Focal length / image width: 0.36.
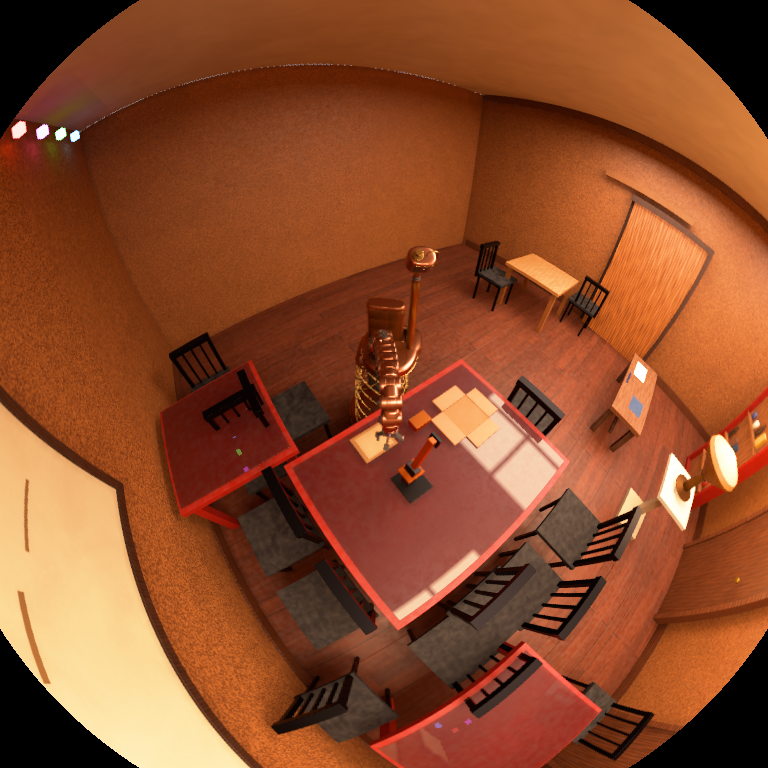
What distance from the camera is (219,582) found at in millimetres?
1247

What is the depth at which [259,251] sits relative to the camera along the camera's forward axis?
2919 millimetres

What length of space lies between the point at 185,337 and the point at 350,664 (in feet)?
13.014

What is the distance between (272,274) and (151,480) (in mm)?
2907

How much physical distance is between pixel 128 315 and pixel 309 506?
2.476m

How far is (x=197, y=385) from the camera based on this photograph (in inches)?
84.56

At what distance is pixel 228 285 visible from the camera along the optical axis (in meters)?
2.949

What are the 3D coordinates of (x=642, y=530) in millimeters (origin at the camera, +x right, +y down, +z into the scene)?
(2681, 1519, 1639)

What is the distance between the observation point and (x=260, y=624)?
4.149ft

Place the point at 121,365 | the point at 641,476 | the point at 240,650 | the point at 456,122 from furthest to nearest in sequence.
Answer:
the point at 456,122 → the point at 641,476 → the point at 121,365 → the point at 240,650

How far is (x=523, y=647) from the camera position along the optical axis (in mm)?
814

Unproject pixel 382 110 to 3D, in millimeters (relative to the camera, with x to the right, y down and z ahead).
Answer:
(-19, -3550, 2299)

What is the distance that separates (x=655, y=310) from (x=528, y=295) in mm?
2139

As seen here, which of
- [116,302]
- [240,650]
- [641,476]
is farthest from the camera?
[641,476]

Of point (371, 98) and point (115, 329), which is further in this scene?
point (371, 98)

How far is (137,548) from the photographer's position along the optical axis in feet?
2.458

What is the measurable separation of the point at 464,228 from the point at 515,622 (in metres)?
5.998

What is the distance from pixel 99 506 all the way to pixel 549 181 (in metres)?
5.696

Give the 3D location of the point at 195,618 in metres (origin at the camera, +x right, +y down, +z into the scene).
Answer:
(-0.947, 1.178, 0.778)

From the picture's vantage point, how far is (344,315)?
3.448 meters

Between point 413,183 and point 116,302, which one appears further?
point 413,183

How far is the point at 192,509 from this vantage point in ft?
4.117

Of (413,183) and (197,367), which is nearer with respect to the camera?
(197,367)
